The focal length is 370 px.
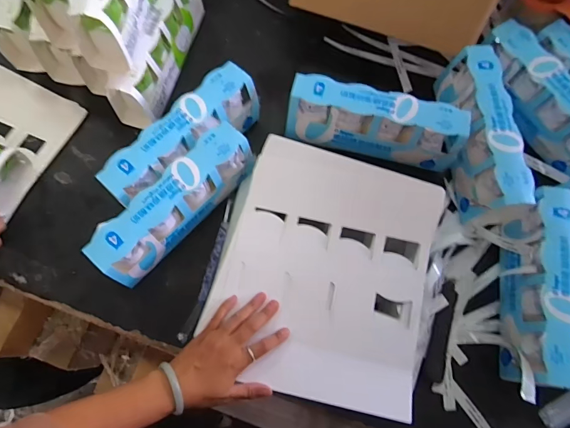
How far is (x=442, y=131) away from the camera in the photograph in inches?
22.15

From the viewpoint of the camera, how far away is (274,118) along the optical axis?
2.194 feet

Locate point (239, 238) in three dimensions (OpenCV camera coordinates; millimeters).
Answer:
(-67, 36, 526)

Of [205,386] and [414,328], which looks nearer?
[205,386]

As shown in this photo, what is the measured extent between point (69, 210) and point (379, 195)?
0.489 meters

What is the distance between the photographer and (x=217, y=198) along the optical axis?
0.568 m

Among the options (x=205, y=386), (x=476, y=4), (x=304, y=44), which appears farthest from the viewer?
(x=304, y=44)

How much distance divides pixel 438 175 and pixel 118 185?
51.8cm

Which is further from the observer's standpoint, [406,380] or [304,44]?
[304,44]

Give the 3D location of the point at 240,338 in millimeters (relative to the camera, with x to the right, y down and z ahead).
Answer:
(-58, 158, 454)

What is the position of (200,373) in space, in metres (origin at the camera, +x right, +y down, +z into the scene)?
(-0.102, 0.192, 0.427)

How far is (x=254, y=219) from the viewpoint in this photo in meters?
0.536

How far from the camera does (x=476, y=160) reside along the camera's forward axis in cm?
59.1

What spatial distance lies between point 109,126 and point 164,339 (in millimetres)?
375

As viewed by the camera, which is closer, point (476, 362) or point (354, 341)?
point (354, 341)

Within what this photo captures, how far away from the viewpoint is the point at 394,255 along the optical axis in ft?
1.738

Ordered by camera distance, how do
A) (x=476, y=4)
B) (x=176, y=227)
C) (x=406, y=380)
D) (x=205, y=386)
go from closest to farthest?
(x=205, y=386), (x=406, y=380), (x=176, y=227), (x=476, y=4)

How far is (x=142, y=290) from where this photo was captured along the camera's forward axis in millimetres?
551

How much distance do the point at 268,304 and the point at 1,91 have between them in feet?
1.984

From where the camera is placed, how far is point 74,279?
54.8 cm

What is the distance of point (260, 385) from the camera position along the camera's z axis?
0.451m

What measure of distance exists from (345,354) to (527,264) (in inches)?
11.55

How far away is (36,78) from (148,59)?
0.236m
